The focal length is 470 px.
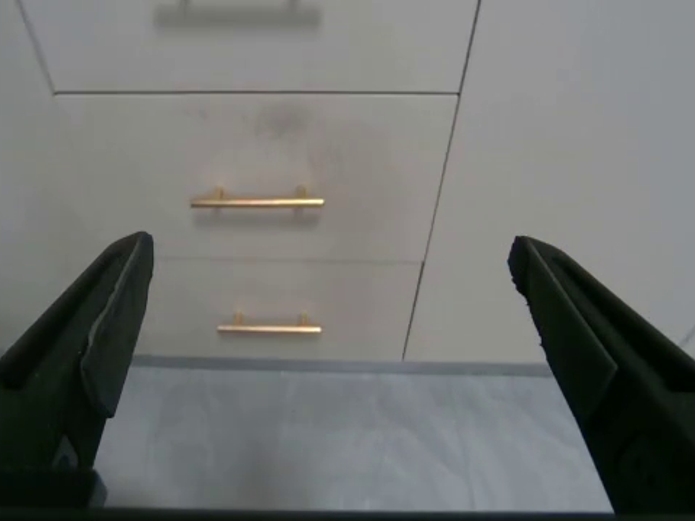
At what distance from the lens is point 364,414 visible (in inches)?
31.44

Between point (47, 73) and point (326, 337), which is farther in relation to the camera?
point (326, 337)

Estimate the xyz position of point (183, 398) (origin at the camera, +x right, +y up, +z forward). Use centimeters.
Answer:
(-28.6, -24.1, 80.0)

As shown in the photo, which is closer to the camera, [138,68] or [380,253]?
[138,68]

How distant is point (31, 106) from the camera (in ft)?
1.531

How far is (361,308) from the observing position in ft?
2.404

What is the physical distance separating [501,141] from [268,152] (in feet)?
0.865

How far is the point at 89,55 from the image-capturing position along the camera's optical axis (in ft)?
1.436

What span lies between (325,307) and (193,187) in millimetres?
277

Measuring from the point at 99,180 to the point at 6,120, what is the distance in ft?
0.363

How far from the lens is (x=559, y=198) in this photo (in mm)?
621

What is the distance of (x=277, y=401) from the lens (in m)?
0.804

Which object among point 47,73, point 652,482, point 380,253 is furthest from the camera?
point 380,253

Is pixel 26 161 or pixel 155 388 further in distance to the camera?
pixel 155 388

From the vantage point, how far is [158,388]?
2.656 feet

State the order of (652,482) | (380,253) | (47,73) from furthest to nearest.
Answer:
(380,253)
(47,73)
(652,482)

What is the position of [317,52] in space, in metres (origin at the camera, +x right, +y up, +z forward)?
(-0.030, 0.204, 0.462)

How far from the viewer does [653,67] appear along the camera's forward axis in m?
0.506

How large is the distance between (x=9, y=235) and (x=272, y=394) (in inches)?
18.65

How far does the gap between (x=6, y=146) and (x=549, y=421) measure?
2.863ft

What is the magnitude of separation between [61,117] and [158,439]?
0.525 metres

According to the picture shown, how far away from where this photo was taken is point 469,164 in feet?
1.869

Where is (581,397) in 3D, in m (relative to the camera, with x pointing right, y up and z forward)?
(0.047, -0.028, 0.100)
